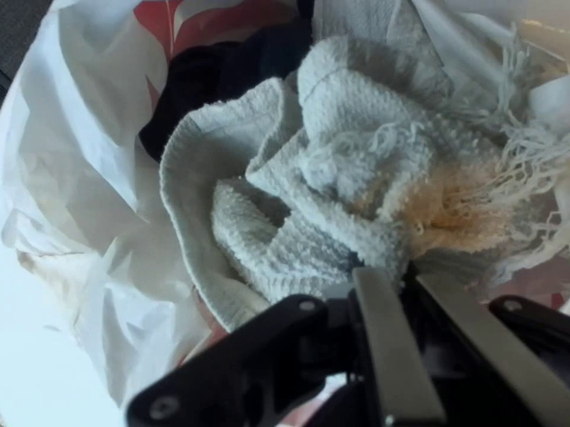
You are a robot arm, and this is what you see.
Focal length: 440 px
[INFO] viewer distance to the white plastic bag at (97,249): 25cm.
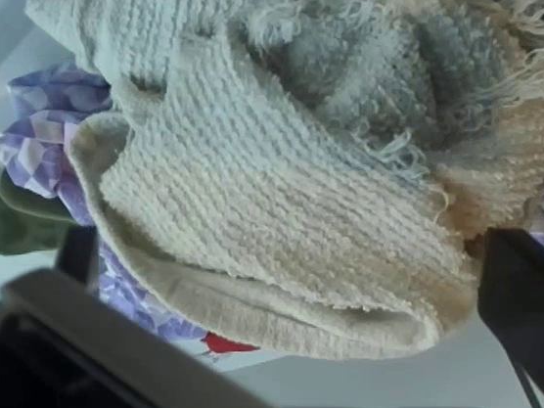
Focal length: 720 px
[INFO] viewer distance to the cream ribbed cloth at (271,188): 22cm.
